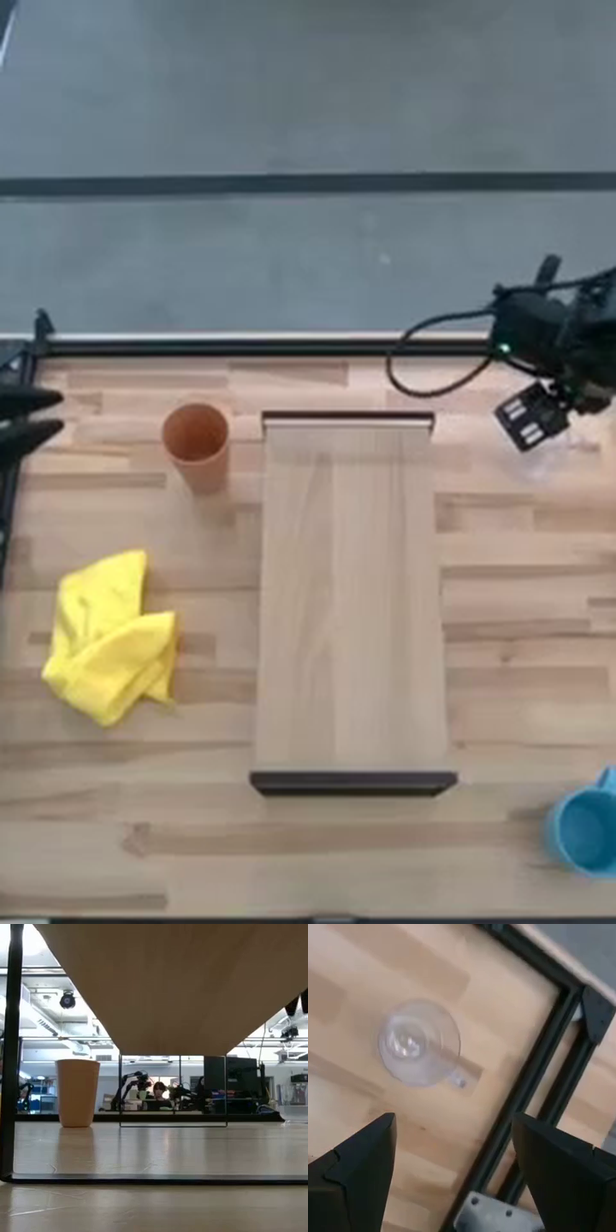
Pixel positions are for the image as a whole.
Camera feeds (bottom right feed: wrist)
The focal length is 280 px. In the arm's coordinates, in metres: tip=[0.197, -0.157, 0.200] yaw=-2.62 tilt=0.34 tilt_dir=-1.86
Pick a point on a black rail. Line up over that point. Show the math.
Black rail: pixel (539, 1052)
Going straight down, the gripper lands at: (396, 1070)
Offset right in the picture ≈ 0.179 m
Offset up in the picture ≈ 0.020 m
Picture right, in the arm's axes = (cos(yaw), sin(yaw)) = (cos(-2.62), sin(-2.62)) = (-0.867, -0.498)
Picture up, in the arm's axes = (-sin(yaw), cos(yaw)) = (0.498, -0.867)
Move = offset right × picture right + offset up × picture up = 0.179 × (-0.867, -0.498) + 0.020 × (0.498, -0.867) = (-0.145, -0.106) m
Goal = tip + move = (0.197, -0.157) + (-0.145, -0.106) = (0.052, -0.263) m
Distance to move = √((-0.145)² + (-0.106)²) = 0.180 m
Lined up before moving (within 0.02 m)? 0.180 ≥ 0.02, so no
